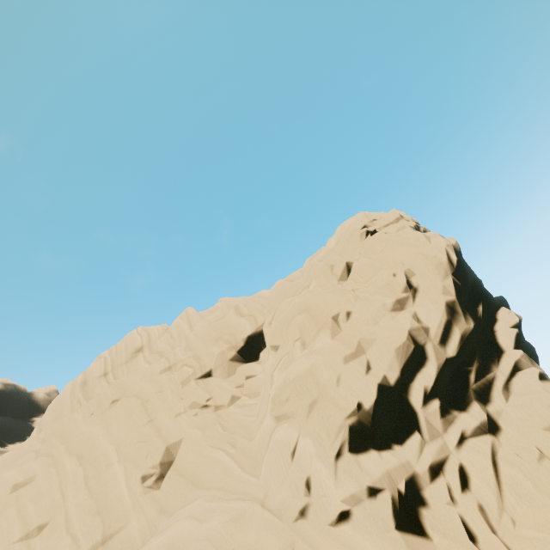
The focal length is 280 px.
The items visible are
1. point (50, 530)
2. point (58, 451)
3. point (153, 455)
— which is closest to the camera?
point (50, 530)

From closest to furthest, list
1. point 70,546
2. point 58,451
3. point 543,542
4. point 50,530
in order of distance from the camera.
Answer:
point 543,542
point 70,546
point 50,530
point 58,451

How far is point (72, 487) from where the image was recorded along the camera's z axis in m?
12.6

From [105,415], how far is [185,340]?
21.5 feet

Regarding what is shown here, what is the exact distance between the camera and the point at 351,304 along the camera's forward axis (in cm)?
1300

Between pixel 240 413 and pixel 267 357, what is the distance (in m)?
3.72

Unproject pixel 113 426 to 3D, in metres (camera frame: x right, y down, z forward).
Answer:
(-9.31, 8.76, 15.89)

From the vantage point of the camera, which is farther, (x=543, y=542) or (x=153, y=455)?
(x=153, y=455)

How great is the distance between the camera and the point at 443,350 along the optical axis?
11.1 metres

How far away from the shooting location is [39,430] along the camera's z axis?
2089 cm

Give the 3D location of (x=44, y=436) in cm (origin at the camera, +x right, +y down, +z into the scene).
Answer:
(-1493, 1048, 1780)

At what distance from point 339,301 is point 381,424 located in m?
5.32

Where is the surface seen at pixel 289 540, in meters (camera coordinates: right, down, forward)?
(0.42, 7.81, 8.08)

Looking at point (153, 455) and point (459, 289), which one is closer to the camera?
point (459, 289)

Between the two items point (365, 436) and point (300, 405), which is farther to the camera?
point (300, 405)

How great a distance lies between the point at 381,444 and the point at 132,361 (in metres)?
22.3

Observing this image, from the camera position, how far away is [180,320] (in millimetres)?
27172

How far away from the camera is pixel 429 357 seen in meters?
10.9

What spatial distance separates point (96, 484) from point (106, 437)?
9.11ft

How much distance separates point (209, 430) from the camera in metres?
14.8

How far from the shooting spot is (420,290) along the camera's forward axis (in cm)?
1269

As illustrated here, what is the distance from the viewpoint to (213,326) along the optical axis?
67.7 feet

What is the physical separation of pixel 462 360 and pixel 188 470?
1317 cm
